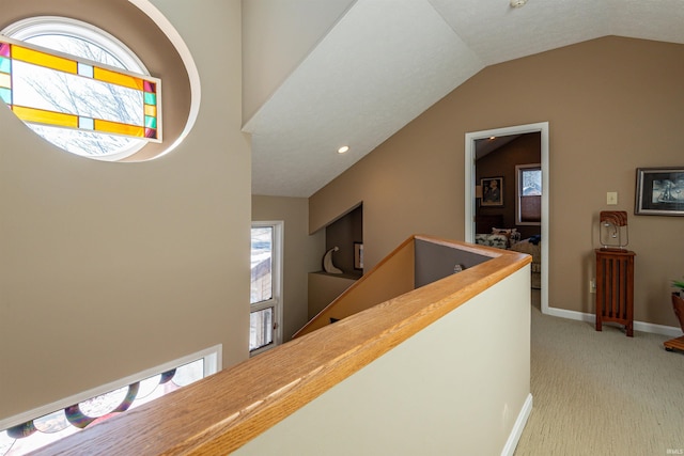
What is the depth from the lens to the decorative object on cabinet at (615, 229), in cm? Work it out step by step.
Opposite edges: (614, 210), (614, 248)
True size across the view ≈ 35.6 cm
Size in pixels = 248 − 210 = 38 px
Focal length ≈ 340 px
Distance from the camera = focal length × true size ÷ size in pixels = 340 × 35.6 ÷ 38 = 318.5 cm
